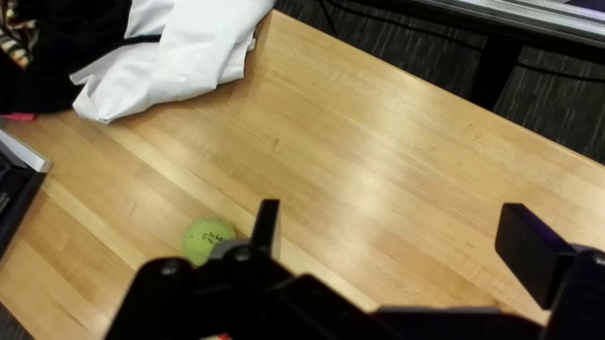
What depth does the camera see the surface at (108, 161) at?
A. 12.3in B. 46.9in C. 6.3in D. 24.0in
D
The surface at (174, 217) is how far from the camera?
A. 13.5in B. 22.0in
B
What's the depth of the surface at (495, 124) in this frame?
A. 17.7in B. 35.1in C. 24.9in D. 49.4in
A
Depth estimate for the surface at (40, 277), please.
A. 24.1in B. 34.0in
A
